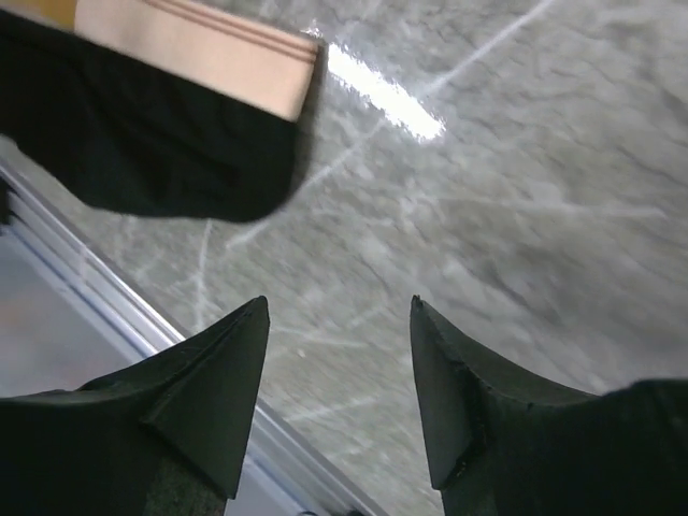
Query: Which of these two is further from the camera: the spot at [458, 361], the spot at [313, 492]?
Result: The spot at [313, 492]
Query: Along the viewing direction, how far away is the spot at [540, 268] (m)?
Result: Approximately 0.177 metres
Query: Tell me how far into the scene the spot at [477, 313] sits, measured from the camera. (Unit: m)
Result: Approximately 0.201 metres
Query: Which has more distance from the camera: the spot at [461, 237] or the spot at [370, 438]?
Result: The spot at [370, 438]
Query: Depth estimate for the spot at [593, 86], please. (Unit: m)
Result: Approximately 0.143 metres
